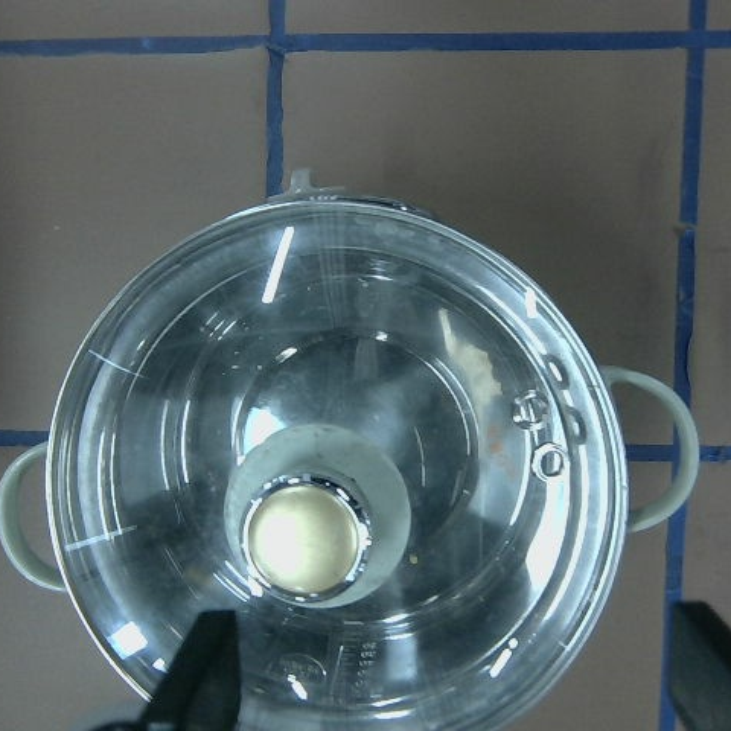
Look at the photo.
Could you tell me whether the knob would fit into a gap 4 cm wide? No.
